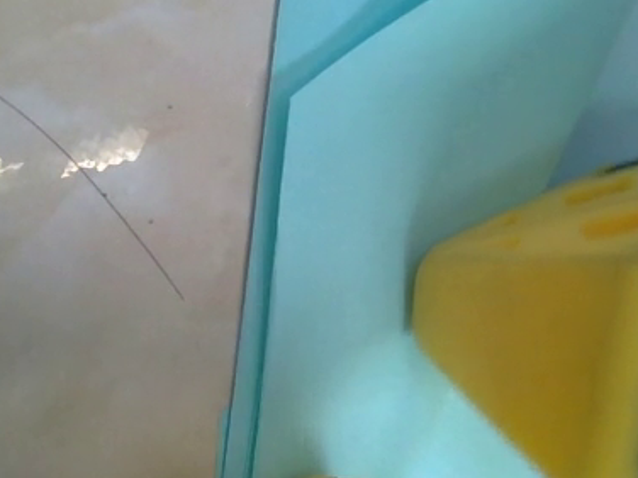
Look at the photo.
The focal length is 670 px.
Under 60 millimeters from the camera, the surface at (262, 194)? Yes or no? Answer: No.
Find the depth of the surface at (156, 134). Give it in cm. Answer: 7.6 centimeters.
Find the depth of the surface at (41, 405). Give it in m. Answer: I'd say 0.070 meters.
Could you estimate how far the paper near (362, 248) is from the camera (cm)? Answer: That's 9.5 centimeters.
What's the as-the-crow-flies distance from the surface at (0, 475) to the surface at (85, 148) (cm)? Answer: My estimate is 3.5 centimeters.
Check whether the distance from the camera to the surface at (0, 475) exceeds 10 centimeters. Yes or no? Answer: No.
